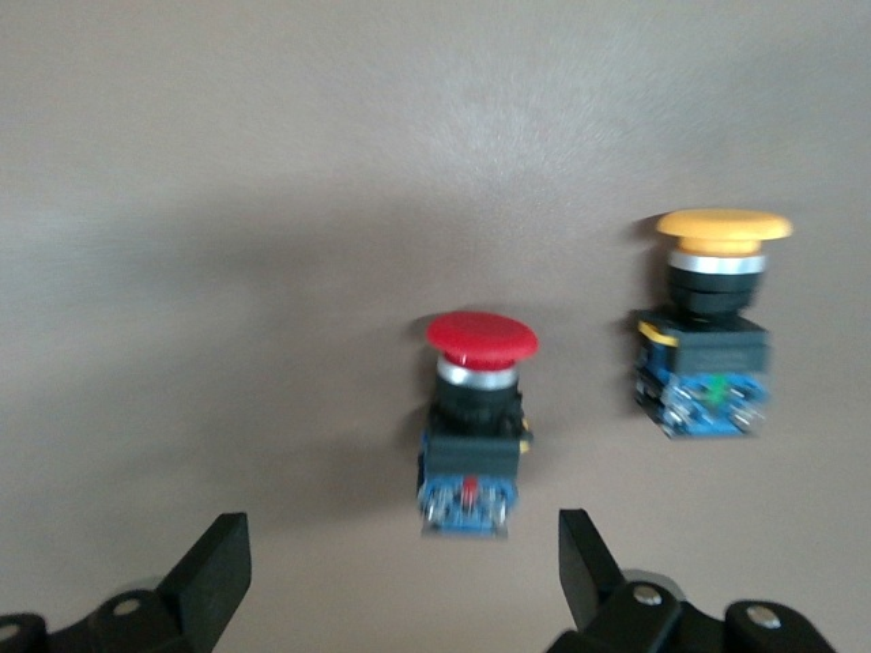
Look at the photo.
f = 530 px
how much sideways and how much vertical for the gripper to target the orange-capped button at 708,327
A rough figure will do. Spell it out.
Ten centimetres to the right, then six centimetres up

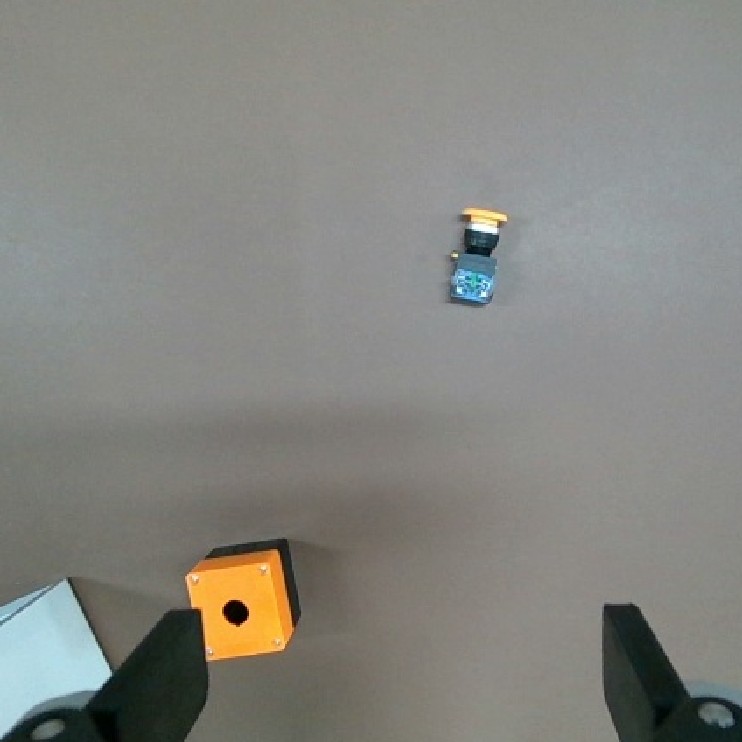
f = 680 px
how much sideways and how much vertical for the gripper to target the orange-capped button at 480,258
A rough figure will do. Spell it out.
Four centimetres to the right, then eleven centimetres up

